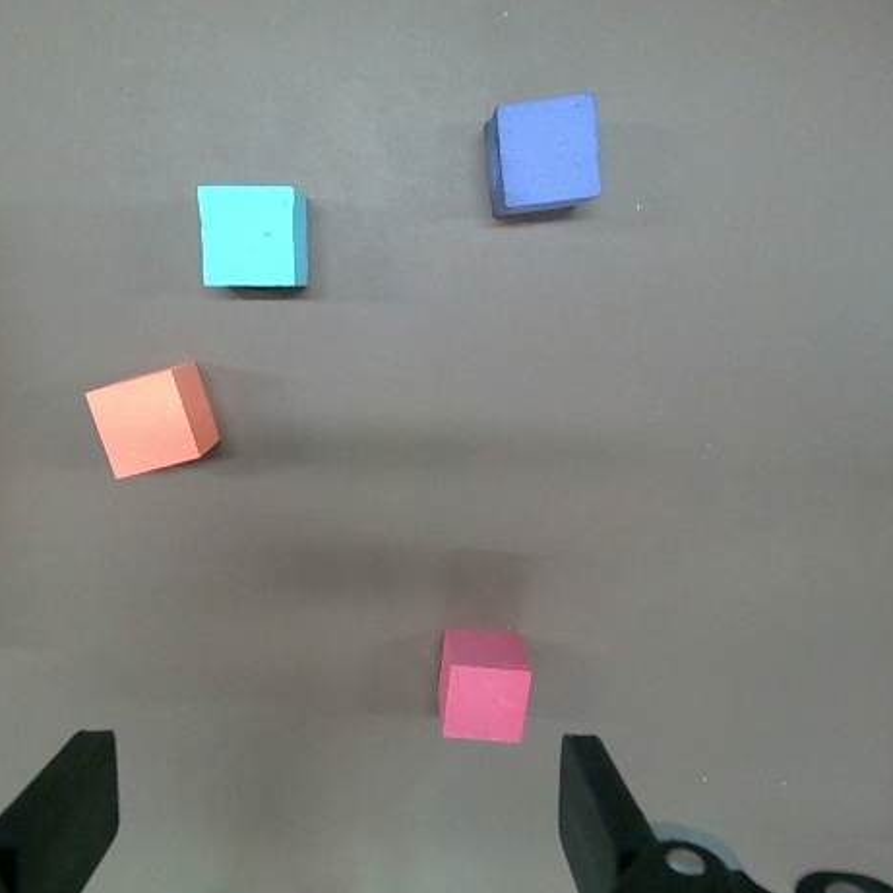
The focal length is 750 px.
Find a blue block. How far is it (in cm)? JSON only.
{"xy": [541, 140], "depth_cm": 44.3}
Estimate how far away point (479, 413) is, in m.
0.547
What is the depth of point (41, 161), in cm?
50.3
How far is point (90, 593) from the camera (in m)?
0.581
